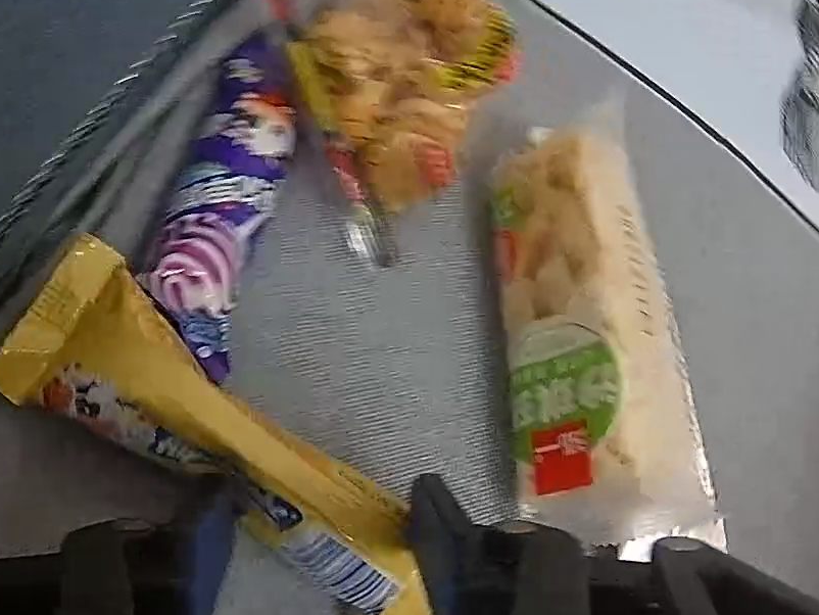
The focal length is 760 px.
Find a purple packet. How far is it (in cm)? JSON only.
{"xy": [224, 196], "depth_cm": 19.4}
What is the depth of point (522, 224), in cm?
21.8
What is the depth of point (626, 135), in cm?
28.2
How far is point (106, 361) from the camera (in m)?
0.16
